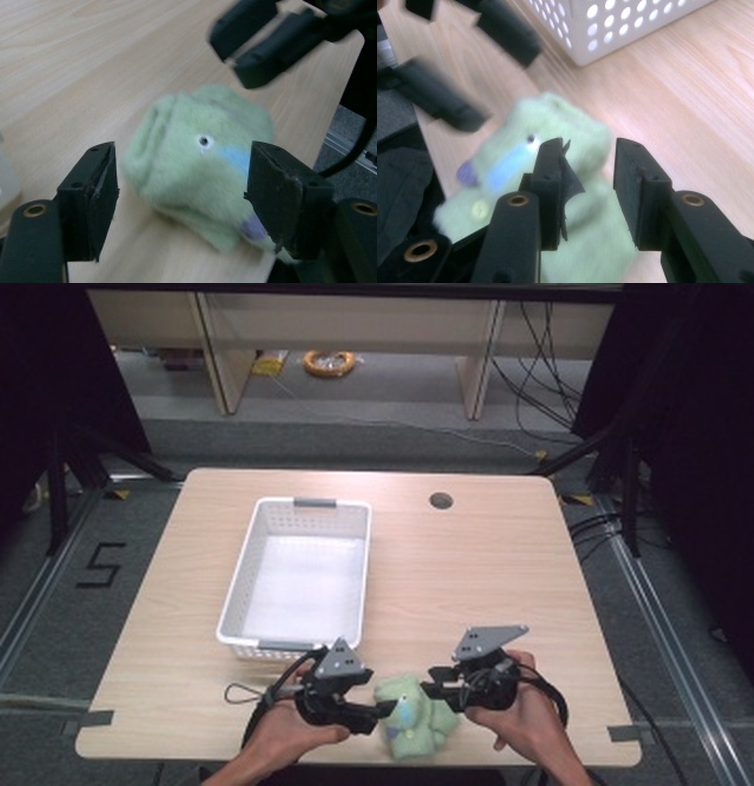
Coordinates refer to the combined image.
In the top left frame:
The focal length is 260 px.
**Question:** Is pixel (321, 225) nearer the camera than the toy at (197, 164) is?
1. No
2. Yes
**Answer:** 2. Yes

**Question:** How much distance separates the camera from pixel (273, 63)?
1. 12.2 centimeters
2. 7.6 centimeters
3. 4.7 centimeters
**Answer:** 1. 12.2 centimeters

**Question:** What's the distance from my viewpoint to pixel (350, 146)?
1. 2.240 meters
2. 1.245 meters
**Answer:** 2. 1.245 meters

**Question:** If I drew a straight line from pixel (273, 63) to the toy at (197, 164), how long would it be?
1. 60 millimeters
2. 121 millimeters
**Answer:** 1. 60 millimeters

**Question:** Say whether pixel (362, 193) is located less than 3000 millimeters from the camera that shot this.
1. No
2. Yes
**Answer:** 2. Yes

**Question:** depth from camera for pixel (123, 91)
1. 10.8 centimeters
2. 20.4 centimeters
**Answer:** 2. 20.4 centimeters

